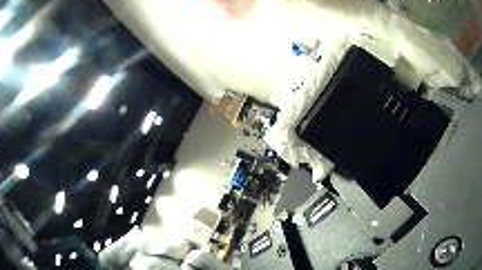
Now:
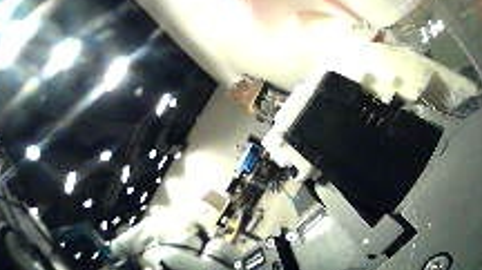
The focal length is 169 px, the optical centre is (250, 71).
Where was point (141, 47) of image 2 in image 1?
[124, 64]
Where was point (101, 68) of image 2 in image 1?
[85, 86]
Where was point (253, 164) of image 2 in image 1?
[242, 179]
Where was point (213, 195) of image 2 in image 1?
[204, 212]
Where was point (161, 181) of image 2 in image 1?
[151, 200]
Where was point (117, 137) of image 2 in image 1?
[102, 156]
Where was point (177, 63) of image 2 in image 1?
[160, 81]
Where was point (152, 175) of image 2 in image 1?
[142, 194]
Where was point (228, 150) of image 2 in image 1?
[214, 168]
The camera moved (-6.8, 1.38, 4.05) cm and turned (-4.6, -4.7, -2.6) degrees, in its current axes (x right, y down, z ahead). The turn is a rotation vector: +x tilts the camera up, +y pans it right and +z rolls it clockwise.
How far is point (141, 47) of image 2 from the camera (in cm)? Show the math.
Same point in image 1: (124, 64)
Lens distortion: too large to triangulate
Estimated depth ≈ 332.4 cm
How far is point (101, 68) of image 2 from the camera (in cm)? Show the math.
Same point in image 1: (85, 86)
Lens distortion: too large to triangulate
Estimated depth ≈ 258.8 cm
